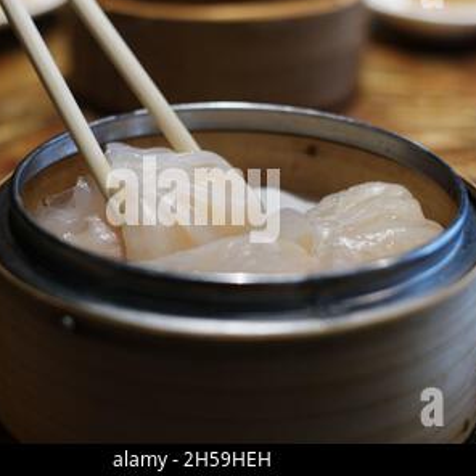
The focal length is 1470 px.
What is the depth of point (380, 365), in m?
0.435
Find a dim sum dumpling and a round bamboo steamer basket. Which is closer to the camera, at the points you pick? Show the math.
Dim sum dumpling: pixel (369, 224), depth ~ 49.4 cm
Round bamboo steamer basket: pixel (240, 325), depth ~ 41.9 cm
Compare the depths: 41.9 < 49.4
Closer to the camera: round bamboo steamer basket
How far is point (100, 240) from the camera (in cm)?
48.8
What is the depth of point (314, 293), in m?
0.426
